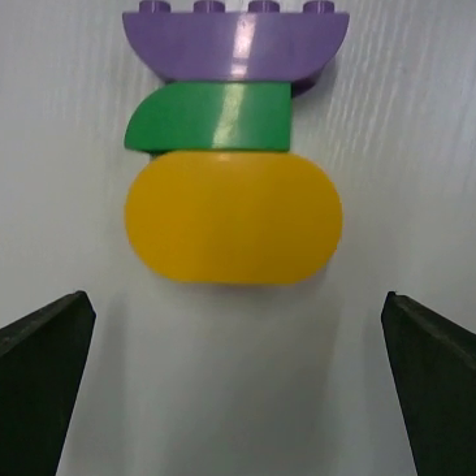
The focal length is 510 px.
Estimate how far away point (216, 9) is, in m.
0.145
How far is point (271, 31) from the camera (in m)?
0.143
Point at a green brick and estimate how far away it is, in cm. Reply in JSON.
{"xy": [189, 115], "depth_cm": 14.6}
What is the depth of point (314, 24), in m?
0.142
